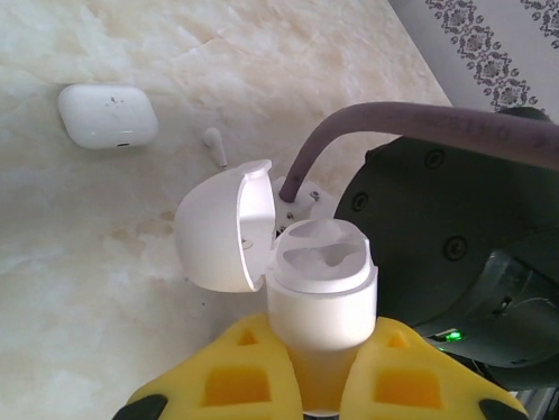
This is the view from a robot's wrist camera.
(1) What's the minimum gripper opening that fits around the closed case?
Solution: 2.3 inches
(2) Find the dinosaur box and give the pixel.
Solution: not in view
